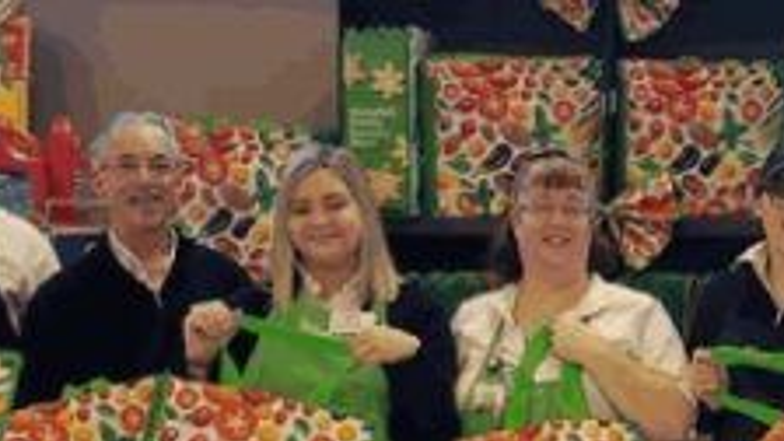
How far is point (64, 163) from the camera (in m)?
4.84
